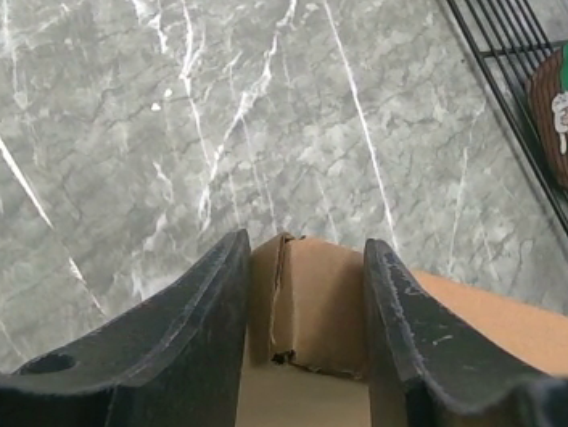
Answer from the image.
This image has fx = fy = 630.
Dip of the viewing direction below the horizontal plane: 53°
